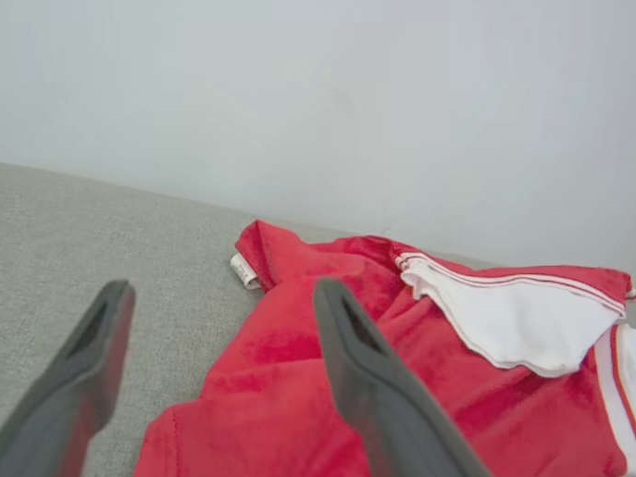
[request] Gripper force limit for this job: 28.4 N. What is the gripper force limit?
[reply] 28.4 N
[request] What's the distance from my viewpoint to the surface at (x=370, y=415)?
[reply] ~7.7 centimetres
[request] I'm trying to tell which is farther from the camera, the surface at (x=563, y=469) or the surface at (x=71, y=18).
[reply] the surface at (x=71, y=18)
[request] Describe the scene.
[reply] A crumpled piece of red fabric with white sections and trim lies on a grey surface. A pale, plain wall or panel stands behind it. Two blurry dark gripper fingers reach in from the bottom of the view.
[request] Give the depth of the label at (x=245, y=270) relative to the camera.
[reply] ~30.3 centimetres
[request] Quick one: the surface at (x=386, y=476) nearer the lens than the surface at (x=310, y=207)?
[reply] yep
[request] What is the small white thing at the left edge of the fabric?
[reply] It looks like a small tag with printing on it, attached to the fabric.
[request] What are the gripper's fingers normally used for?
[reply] Grasping and holding objects.
